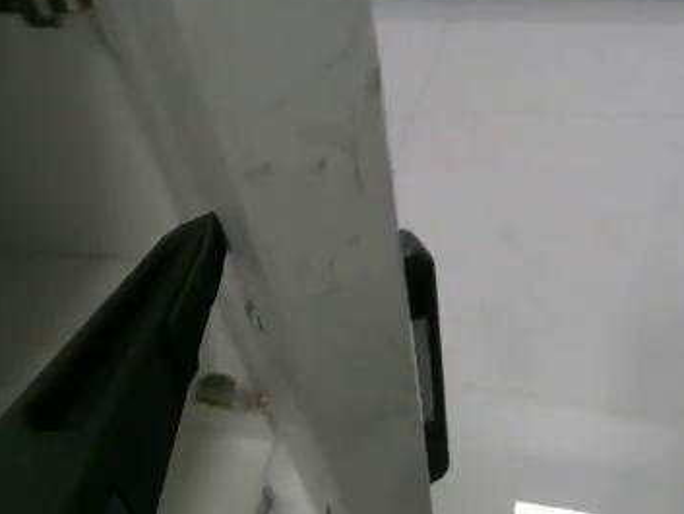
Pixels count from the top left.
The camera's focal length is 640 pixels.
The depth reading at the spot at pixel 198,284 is 4.6 inches.
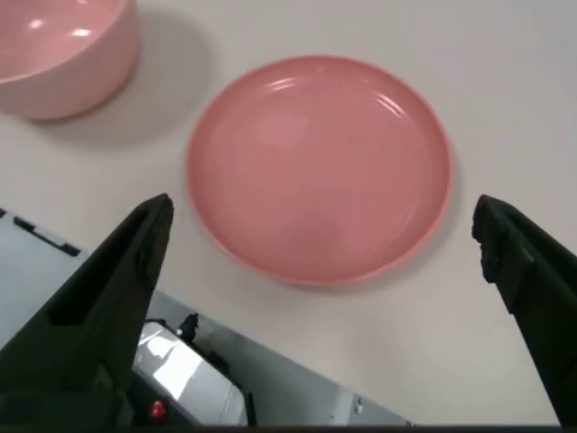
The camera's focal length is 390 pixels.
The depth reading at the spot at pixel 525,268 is 3.8 inches.
